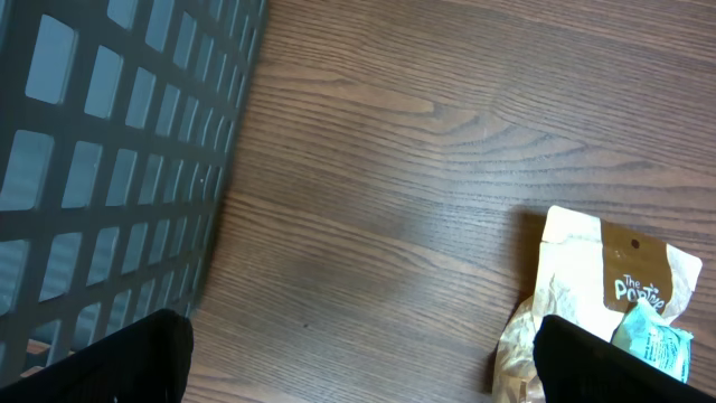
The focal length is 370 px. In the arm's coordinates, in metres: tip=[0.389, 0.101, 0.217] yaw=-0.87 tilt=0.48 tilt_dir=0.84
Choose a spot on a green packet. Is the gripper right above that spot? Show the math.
Green packet: pixel (655, 341)
Going straight down, the gripper lands at: (375, 245)
Error right in the image ≈ 0.185 m
Error up in the image ≈ -0.052 m
Image right, in the arm's axes = (cos(yaw), sin(yaw)) = (cos(-0.87), sin(-0.87)) = (0.645, -0.764)
Image up, in the arm's axes = (-sin(yaw), cos(yaw)) = (0.764, 0.645)
Move = error right · image right + error up · image up = 0.185 · (0.645, -0.764) + (-0.052) · (0.764, 0.645) = (0.080, -0.175) m
New position = tip + move = (0.389, 0.101) + (0.080, -0.175) = (0.469, -0.074) m
Length of the move = √(0.080² + (-0.175)²) = 0.192 m
Lined up (within 0.02 m)? 0.192 ≥ 0.02, so no
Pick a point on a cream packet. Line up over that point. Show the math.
Cream packet: pixel (608, 264)
Going straight down, the gripper lands at: (375, 245)
Error right in the image ≈ 0.166 m
Error up in the image ≈ -0.004 m
Image right, in the arm's axes = (cos(yaw), sin(yaw)) = (cos(-0.87), sin(-0.87)) = (0.645, -0.764)
Image up, in the arm's axes = (-sin(yaw), cos(yaw)) = (0.764, 0.645)
Move = error right · image right + error up · image up = 0.166 · (0.645, -0.764) + (-0.004) · (0.764, 0.645) = (0.104, -0.129) m
New position = tip + move = (0.389, 0.101) + (0.104, -0.129) = (0.493, -0.028) m
Length of the move = √(0.104² + (-0.129)²) = 0.166 m
Lined up before moving (within 0.02 m)? 0.166 ≥ 0.02, so no
